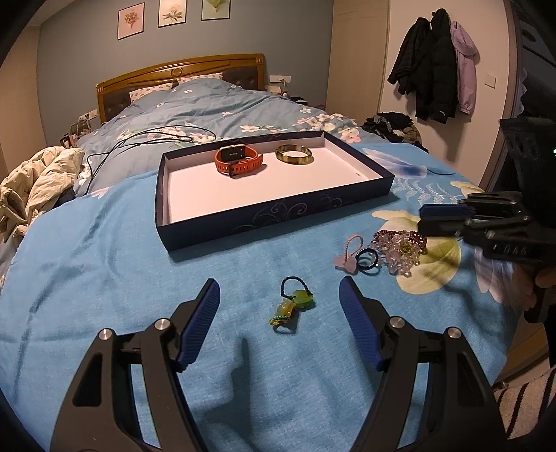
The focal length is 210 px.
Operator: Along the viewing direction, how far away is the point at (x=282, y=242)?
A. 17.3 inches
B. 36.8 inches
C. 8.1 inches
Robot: C
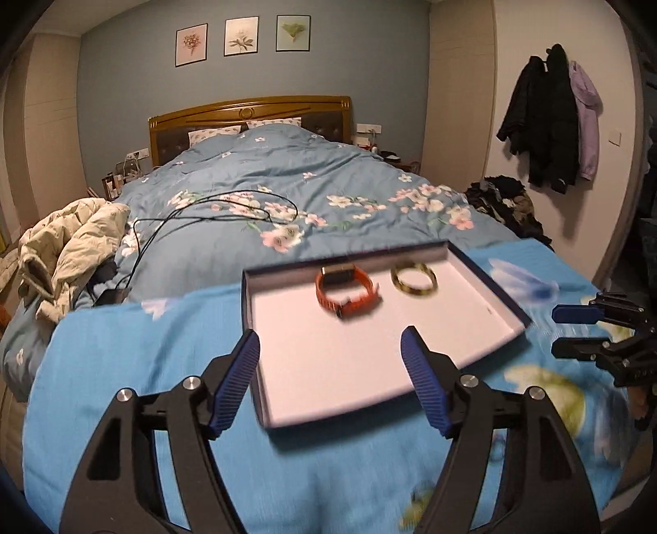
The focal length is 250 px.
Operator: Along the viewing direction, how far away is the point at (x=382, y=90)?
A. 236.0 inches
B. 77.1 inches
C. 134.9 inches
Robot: B
